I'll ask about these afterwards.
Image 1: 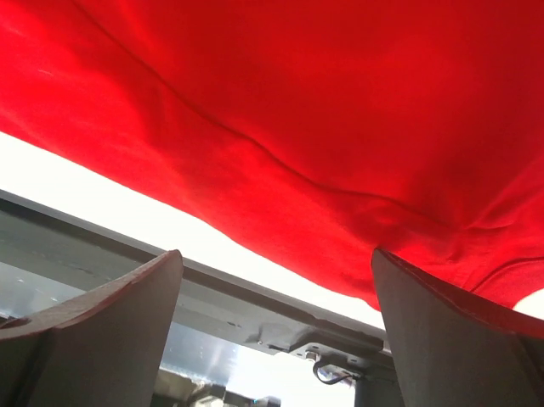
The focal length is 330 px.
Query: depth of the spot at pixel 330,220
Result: About 148 millimeters from the camera.
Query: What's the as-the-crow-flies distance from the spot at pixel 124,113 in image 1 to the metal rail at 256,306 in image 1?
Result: Straight line: 200 millimeters.
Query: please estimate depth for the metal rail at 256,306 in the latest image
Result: Somewhere near 283 millimeters.
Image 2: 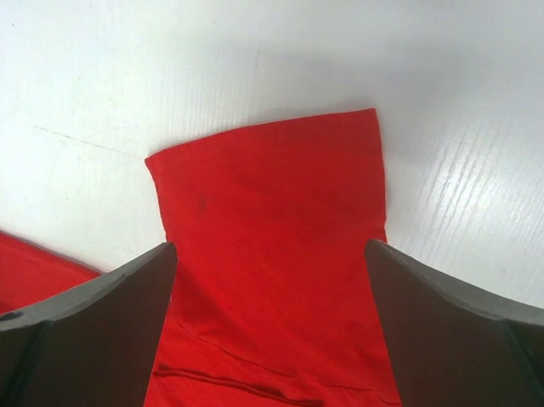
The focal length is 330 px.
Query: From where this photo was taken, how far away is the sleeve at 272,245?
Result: Maybe 236 millimeters.
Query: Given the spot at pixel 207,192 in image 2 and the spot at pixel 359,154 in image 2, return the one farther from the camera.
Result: My answer is the spot at pixel 207,192 in image 2.
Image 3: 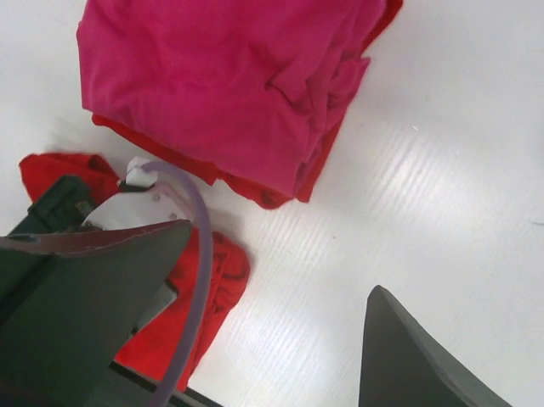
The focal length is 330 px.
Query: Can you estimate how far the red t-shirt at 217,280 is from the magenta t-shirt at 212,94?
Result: About 175 millimeters apart.
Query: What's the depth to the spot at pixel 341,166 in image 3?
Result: Looks like 310 millimeters.
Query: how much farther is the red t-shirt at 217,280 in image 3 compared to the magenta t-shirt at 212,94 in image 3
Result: I'd say 78 millimeters.
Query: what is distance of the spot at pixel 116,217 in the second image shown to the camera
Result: Close to 275 millimeters.
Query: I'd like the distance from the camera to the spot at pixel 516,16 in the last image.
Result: Looks like 265 millimeters.
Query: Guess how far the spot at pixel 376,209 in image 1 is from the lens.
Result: Its depth is about 138 millimeters.
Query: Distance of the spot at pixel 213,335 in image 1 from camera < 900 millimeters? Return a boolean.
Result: true
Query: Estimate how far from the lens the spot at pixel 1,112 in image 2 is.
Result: About 280 millimeters.
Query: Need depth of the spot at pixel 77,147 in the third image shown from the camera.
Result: About 319 millimeters.
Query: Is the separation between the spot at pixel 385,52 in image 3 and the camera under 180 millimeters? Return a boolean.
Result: false
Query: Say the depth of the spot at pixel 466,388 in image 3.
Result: I'd estimate 76 millimeters.
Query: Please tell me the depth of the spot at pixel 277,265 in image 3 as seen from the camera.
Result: It's 343 millimeters away.
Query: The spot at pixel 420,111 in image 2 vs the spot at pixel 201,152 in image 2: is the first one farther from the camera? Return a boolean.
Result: false
